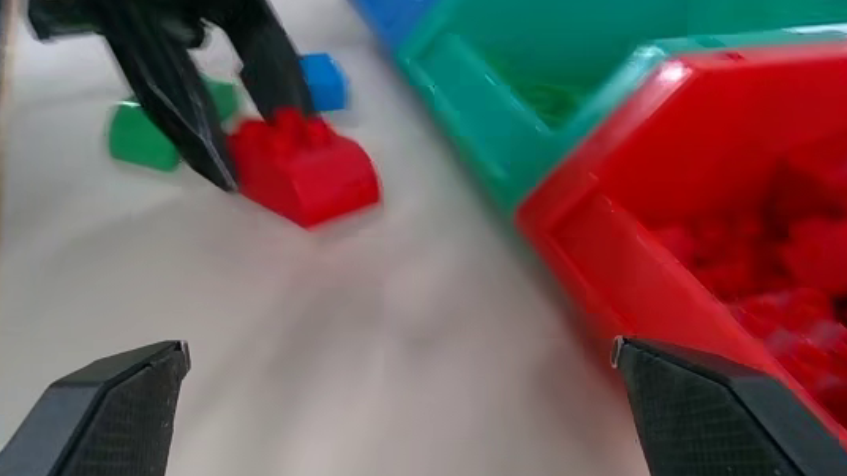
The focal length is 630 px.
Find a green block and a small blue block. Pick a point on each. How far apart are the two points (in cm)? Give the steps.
Green block: pixel (136, 143), depth: about 25.5 cm
Small blue block: pixel (326, 79), depth: about 29.5 cm
Difference across the image: about 8.5 cm
Depth difference = 29.5 - 25.5 = 4.0 cm
Total distance = sqrt(difference across the image^2 + depth difference^2) = sqrt(8.5^2 + 4.0^2) = 9.4 cm
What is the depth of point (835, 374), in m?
0.164
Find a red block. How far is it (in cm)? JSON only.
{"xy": [305, 171], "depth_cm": 22.8}
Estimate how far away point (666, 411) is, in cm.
8.9
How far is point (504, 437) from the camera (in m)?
0.180
